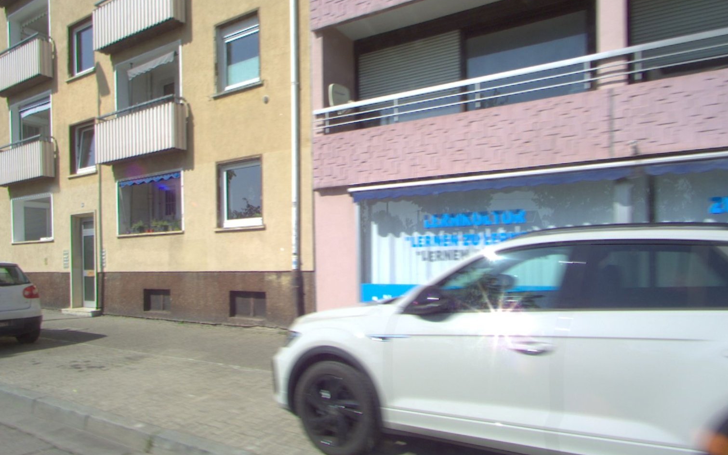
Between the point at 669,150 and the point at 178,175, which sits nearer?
the point at 669,150

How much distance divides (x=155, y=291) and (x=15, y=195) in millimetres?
7339

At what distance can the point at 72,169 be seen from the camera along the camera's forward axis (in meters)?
13.2

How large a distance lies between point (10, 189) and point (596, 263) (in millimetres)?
17686

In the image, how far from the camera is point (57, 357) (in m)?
6.92

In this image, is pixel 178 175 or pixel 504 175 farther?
pixel 178 175

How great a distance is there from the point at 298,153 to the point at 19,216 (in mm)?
11555

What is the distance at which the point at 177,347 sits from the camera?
24.8 ft

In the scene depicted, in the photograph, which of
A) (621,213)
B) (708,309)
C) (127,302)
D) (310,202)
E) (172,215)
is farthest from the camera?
(172,215)

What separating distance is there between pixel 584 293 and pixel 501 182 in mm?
4632

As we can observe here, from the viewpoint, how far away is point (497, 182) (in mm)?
7068

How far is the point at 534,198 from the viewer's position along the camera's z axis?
23.8ft

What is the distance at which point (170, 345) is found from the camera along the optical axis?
7798 millimetres

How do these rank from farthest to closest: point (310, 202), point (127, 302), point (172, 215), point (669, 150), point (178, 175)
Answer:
point (172, 215)
point (127, 302)
point (178, 175)
point (310, 202)
point (669, 150)

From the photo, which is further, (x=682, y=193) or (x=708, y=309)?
(x=682, y=193)

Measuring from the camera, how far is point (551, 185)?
7089mm

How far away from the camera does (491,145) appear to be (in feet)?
23.8

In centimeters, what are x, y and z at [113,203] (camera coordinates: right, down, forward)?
(-645, -59, 1203)

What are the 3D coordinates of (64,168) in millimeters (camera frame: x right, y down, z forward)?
(-8552, -1606, 13331)

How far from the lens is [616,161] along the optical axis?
6546 mm

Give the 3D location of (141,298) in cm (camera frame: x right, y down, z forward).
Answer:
(-545, 168, 1131)

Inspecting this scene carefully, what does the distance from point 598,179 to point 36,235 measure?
16849 millimetres

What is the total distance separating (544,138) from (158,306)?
924 centimetres
